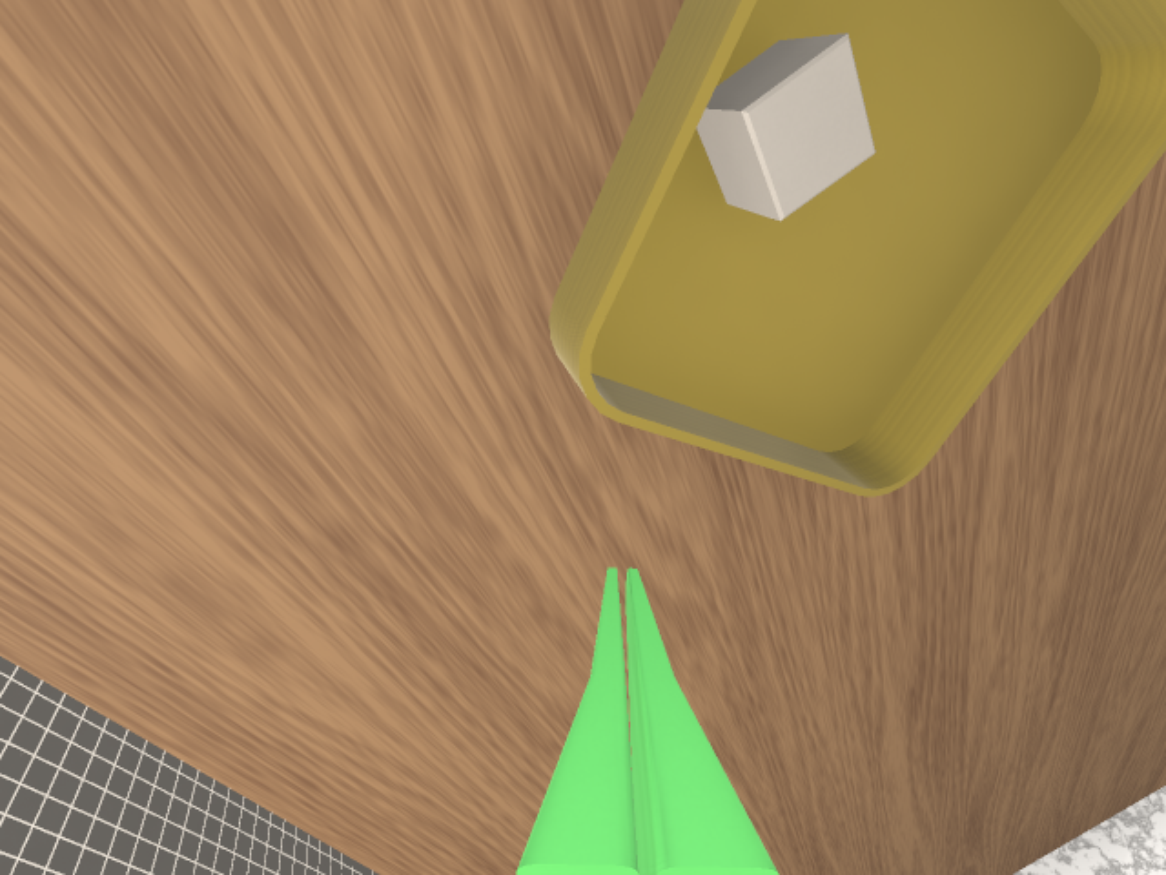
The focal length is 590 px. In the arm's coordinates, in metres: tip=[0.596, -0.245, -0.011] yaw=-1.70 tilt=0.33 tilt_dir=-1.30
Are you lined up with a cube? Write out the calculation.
Cube: pixel (787, 124)
Going straight down, the gripper lands at: (570, 479)
Error right in the picture: about 0.032 m
Error up in the picture: about 0.087 m
Picture right, in the arm's axes = (cos(yaw), sin(yaw)) = (cos(-1.70), sin(-1.70)) = (-0.129, -0.992)
Picture up, in the arm's axes = (-sin(yaw), cos(yaw)) = (0.992, -0.129)
Move = error right * picture right + error up * picture up = 0.032 * (-0.129, -0.992) + 0.087 * (0.992, -0.129) = (0.082, -0.043) m
New position = tip + move = (0.596, -0.245) + (0.082, -0.043) = (0.678, -0.288) m
Length of the move = sqrt(0.082^2 + (-0.043)^2) = 0.093 m
Lined up (within 0.02 m)? 0.093 >= 0.02, so no
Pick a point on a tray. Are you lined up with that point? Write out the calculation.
Tray: pixel (880, 256)
Going straight down, the gripper lands at: (570, 479)
Error right in the picture: about 0.081 m
Error up in the picture: about 0.056 m
Picture right, in the arm's axes = (cos(yaw), sin(yaw)) = (cos(-1.70), sin(-1.70)) = (-0.129, -0.992)
Picture up, in the arm's axes = (-sin(yaw), cos(yaw)) = (0.992, -0.129)
Move = error right * picture right + error up * picture up = 0.081 * (-0.129, -0.992) + 0.056 * (0.992, -0.129) = (0.045, -0.088) m
New position = tip + move = (0.596, -0.245) + (0.045, -0.088) = (0.641, -0.333) m
Length of the move = sqrt(0.045^2 + (-0.088)^2) = 0.099 m
Lined up (within 0.02 m)? 0.099 >= 0.02, so no
